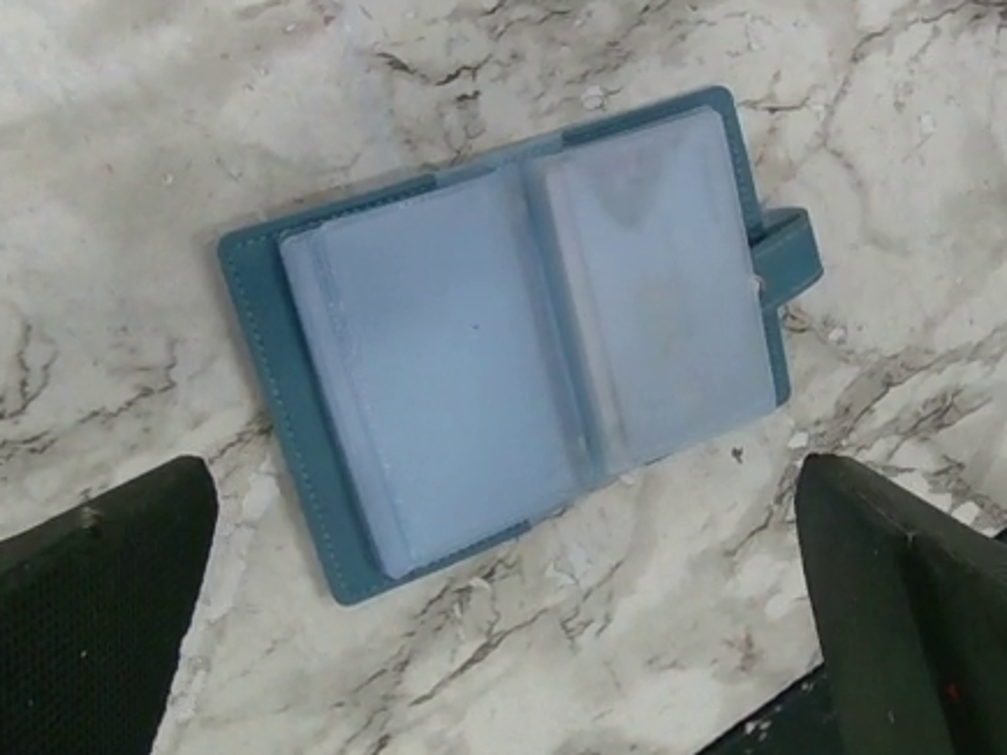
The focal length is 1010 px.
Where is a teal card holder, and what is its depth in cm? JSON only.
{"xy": [512, 313], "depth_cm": 27.0}
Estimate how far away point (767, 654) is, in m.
0.35
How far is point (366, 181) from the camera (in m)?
0.26
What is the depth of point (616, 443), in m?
0.29
